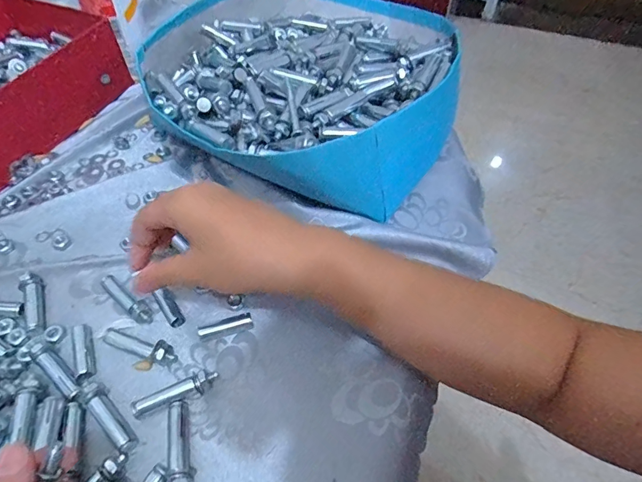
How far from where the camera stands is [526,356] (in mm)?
275

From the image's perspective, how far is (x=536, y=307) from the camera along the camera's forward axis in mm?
299

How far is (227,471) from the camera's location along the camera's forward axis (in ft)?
0.825

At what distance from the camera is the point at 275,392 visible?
280mm

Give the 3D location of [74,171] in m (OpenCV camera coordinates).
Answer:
(-0.245, -0.069, 0.409)

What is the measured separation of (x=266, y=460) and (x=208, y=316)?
0.111 m

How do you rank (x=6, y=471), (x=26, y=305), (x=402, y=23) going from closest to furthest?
1. (x=6, y=471)
2. (x=26, y=305)
3. (x=402, y=23)

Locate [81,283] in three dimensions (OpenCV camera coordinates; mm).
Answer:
(-189, 34, 326)

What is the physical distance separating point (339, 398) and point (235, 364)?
0.075 meters

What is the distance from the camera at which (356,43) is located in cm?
41.2

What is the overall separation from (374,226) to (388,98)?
4.42 inches

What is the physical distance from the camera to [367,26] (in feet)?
1.552

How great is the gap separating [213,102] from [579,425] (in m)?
0.351

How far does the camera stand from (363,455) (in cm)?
26.0

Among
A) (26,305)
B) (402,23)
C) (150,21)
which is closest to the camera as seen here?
(26,305)

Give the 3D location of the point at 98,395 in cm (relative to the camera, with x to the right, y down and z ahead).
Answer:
(-14.6, 10.2, 27.2)

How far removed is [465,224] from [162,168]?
11.47 inches

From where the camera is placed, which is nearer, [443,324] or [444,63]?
[443,324]

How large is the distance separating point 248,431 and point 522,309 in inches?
7.96

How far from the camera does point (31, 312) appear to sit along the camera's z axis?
1.006 feet

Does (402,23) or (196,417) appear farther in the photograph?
(402,23)

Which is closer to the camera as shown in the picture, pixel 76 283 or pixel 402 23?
pixel 76 283

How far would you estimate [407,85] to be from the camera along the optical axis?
1.197ft
